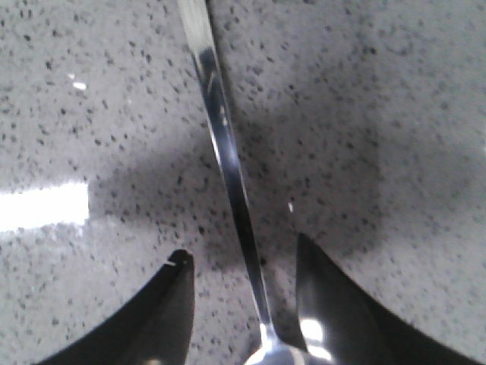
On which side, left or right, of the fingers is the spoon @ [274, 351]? Right
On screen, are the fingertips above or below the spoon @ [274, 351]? Above
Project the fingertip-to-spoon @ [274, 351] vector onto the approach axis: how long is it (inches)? About 0.9 inches
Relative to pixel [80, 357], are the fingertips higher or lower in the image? Higher
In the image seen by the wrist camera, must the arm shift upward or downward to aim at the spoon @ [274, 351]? Down
